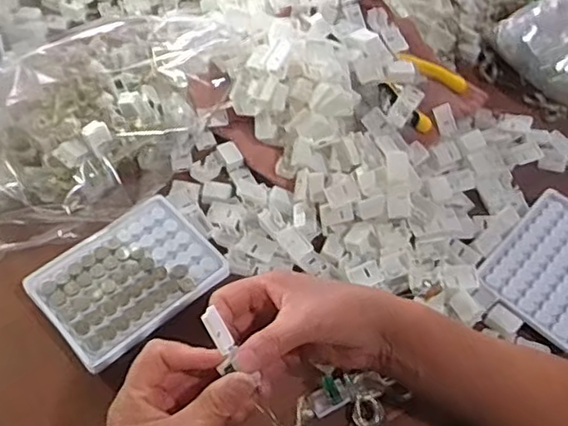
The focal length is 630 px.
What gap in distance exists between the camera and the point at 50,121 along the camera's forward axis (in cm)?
53.4

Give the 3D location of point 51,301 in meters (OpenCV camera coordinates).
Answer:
(-0.173, 0.066, 0.469)

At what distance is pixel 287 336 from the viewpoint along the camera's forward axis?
1.240ft

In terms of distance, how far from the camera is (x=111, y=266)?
0.490m

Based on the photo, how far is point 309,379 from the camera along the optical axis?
0.473 m

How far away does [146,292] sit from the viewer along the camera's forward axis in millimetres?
485

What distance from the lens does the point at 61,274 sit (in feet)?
1.580

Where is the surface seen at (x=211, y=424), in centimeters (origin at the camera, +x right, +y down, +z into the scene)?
(-4.1, 11.9, 35.3)

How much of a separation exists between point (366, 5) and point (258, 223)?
0.878ft

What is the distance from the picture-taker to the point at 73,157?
516 mm

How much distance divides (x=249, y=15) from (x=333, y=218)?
0.212 m

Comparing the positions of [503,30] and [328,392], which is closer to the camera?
[328,392]

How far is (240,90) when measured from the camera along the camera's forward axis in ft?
1.851

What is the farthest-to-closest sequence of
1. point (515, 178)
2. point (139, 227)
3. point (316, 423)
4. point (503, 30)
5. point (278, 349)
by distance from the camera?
point (503, 30)
point (515, 178)
point (139, 227)
point (316, 423)
point (278, 349)

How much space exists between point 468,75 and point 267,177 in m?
0.285

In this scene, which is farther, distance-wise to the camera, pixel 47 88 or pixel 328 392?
pixel 47 88

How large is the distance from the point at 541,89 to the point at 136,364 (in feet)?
1.678

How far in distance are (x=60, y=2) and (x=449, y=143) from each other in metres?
0.452

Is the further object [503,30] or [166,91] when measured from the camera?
[503,30]

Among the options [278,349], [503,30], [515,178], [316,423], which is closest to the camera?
[278,349]

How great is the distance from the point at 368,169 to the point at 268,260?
0.383 feet

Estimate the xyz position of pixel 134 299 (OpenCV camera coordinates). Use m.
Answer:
(-0.115, 0.066, 0.481)

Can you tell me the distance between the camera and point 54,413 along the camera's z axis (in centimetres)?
44.7
